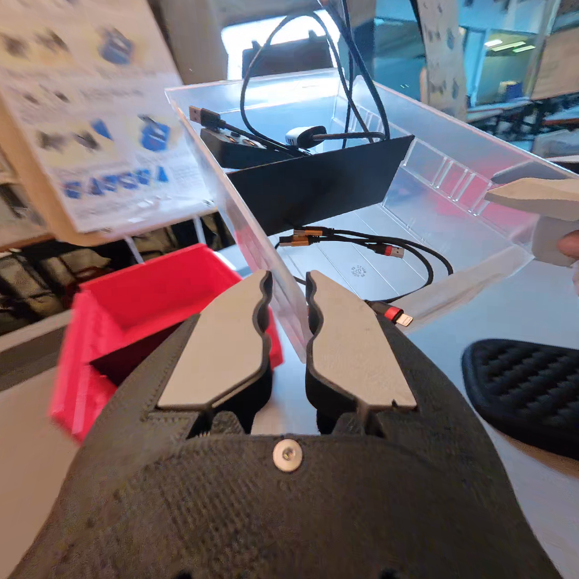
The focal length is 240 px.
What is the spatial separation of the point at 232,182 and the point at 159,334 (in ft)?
0.72

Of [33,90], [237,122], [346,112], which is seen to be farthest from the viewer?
[33,90]

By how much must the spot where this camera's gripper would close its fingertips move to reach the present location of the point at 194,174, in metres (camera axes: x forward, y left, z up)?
(0.368, 0.199, 0.234)

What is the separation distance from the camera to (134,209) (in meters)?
0.46

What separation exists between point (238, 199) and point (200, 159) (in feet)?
0.30

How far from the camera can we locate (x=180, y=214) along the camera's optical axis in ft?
1.64

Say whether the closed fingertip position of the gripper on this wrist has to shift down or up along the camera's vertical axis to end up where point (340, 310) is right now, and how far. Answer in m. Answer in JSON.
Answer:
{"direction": "down", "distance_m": 0.017}

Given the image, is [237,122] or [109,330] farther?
[109,330]

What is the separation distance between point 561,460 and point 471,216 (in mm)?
228

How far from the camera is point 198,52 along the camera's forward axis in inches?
49.43

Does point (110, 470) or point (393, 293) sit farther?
point (393, 293)

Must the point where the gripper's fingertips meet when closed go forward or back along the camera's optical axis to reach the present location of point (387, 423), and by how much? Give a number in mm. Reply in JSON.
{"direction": "back", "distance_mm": 85}

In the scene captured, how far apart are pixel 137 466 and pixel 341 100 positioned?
379 millimetres

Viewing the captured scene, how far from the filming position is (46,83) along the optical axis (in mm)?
401

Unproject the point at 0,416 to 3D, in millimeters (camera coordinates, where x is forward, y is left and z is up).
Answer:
(332, 395, -174)

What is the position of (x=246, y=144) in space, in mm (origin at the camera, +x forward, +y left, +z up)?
(224, 40, 134)

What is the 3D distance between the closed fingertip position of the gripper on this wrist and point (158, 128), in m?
0.52

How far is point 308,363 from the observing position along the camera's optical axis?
7.5cm

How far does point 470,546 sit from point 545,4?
8932 millimetres

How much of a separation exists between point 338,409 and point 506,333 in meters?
0.39

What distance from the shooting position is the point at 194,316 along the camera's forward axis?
0.305 feet

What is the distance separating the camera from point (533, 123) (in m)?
4.77

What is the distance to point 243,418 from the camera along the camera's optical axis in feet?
0.24

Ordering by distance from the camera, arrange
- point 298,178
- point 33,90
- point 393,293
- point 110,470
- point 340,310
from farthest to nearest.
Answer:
1. point 33,90
2. point 393,293
3. point 298,178
4. point 340,310
5. point 110,470

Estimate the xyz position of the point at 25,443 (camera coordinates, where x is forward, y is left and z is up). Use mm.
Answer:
(295, 321, -187)

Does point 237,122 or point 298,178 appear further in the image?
point 237,122

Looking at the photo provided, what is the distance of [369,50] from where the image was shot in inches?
184.24
